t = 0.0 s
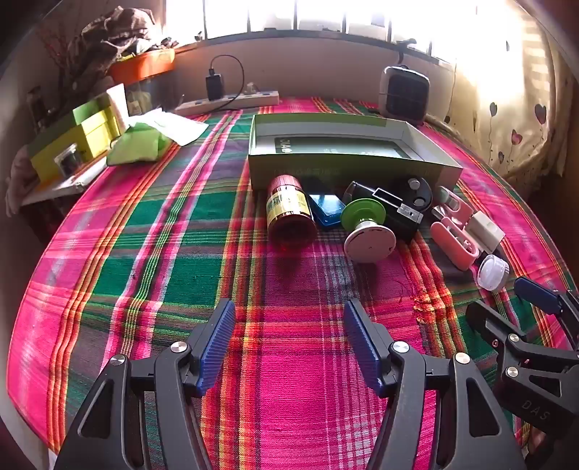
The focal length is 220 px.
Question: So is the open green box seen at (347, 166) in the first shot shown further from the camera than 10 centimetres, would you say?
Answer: yes

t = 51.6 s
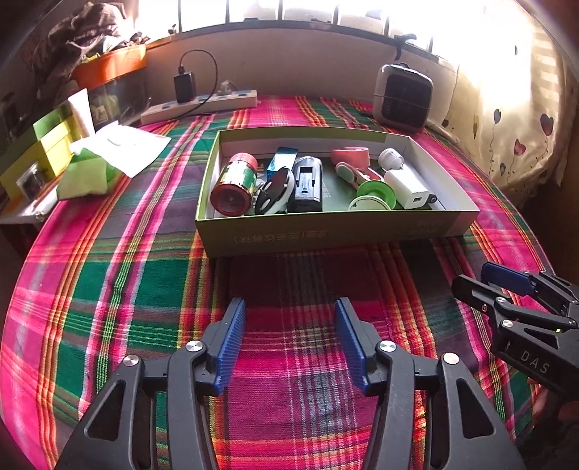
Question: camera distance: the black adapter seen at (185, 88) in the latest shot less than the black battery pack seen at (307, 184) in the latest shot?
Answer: no

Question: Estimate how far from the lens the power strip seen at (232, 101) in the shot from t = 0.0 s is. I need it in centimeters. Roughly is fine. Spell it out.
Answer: forty-three centimetres

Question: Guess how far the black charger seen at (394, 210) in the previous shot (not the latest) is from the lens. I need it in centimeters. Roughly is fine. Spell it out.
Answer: sixteen centimetres

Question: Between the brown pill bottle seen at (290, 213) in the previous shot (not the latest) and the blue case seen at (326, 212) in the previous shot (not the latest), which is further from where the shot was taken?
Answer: the blue case

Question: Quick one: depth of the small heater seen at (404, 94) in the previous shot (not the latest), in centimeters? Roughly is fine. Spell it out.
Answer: thirty-six centimetres

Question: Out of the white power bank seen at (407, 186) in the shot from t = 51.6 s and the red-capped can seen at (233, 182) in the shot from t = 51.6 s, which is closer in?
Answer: the red-capped can

